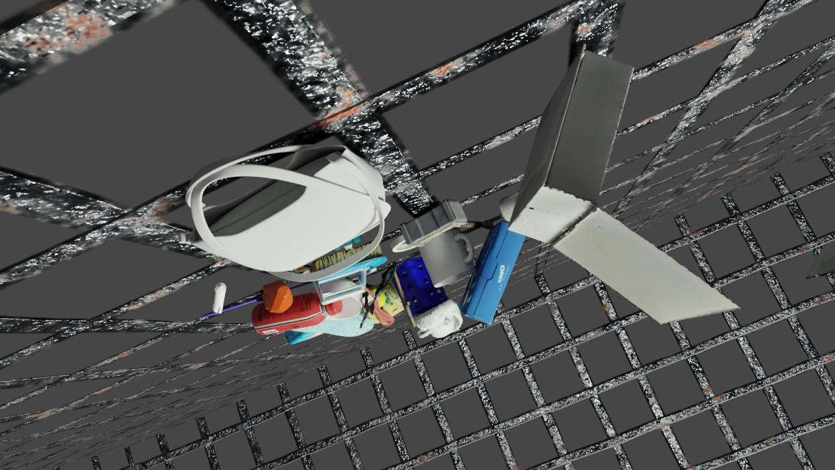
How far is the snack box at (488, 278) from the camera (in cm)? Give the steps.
Edges: (505, 221), (467, 317)
Physical size: about 21.2 cm
Size in pixels = sqrt((505 - 467)^2 + (317 - 221)^2) = 103 px
Focal length: about 600 px
Distance = focal length * physical size / size in pixels = 600 * 21.2 / 103 = 123.5 cm
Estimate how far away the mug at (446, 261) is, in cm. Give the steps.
Edges: (426, 267), (473, 248)
Physical size: about 10.5 cm
Size in pixels = sqrt((473 - 426)^2 + (267 - 248)^2) = 51 px
Distance = focal length * physical size / size in pixels = 600 * 10.5 / 51 = 123.5 cm
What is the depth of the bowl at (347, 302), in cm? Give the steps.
Edges: (323, 290), (362, 291)
Physical size: about 7.7 cm
Size in pixels = sqrt((362 - 323)^2 + (291 - 290)^2) = 39 px
Distance = focal length * physical size / size in pixels = 600 * 7.7 / 39 = 118.5 cm
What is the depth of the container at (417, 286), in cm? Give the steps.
Edges: (405, 260), (430, 310)
Physical size: about 12.5 cm
Size in pixels = sqrt((430 - 405)^2 + (310 - 260)^2) = 56 px
Distance = focal length * physical size / size in pixels = 600 * 12.5 / 56 = 133.9 cm
